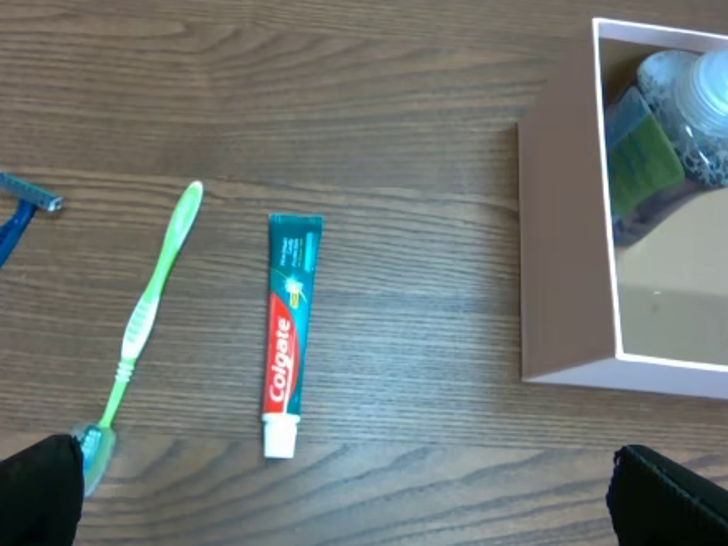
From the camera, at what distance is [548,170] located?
32.6 centimetres

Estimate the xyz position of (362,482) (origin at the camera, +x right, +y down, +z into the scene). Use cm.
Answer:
(-0.1, 11.7, 30.2)

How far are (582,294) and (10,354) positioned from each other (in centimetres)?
31.2

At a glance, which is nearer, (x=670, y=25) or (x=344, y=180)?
(x=344, y=180)

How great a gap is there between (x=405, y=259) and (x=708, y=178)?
0.170m

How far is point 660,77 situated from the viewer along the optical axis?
28.9 centimetres

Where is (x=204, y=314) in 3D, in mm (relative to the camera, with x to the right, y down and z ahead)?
(-95, 25, 320)

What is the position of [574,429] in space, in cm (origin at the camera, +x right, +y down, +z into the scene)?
(12.7, 9.4, 32.7)

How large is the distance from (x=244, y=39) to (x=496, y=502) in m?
0.347

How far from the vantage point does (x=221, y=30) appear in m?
0.383

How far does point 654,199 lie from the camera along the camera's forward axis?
1.029ft

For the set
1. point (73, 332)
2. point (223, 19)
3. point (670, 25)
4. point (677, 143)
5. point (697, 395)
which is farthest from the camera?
point (670, 25)

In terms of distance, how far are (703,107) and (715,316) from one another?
16.1 cm

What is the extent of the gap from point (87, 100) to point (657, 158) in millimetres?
353

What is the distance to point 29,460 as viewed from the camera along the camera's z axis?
0.079 meters

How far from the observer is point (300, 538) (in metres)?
0.289

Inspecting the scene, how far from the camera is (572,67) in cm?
30.8

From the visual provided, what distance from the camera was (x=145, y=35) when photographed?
0.373 metres

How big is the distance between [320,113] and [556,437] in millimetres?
258

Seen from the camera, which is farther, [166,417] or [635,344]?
[635,344]

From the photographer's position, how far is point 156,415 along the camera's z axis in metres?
0.299

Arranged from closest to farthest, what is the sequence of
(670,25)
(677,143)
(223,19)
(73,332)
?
(677,143) → (73,332) → (223,19) → (670,25)

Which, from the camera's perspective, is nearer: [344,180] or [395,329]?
[395,329]
